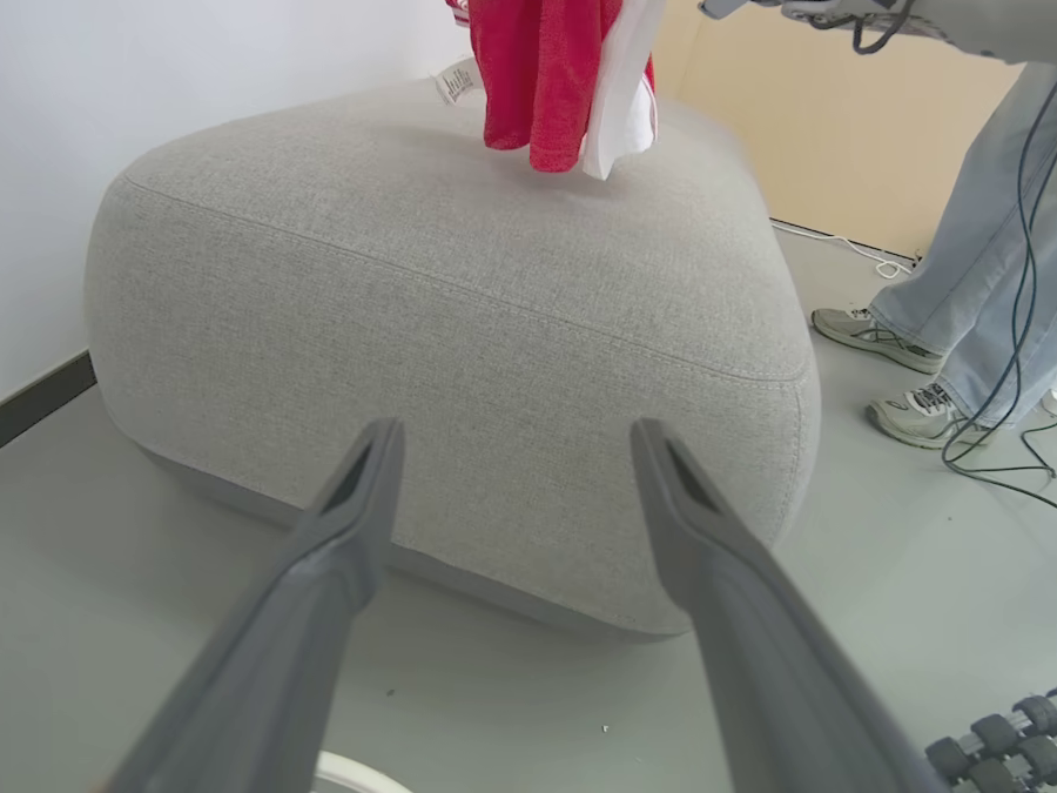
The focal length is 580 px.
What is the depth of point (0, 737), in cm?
37.6
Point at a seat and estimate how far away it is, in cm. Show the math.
Location: (436, 254)
Edge pixels: (88, 253), (820, 408)
Span in pixels = √((820 - 88)² + (408 - 253)²) = 748 px
Real span ≈ 51.5 cm
Depth = focal length × real span / span in pixels = 580 × 51.5 / 748 = 39.9 cm
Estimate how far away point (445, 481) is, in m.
0.392
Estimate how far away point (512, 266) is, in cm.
36.5
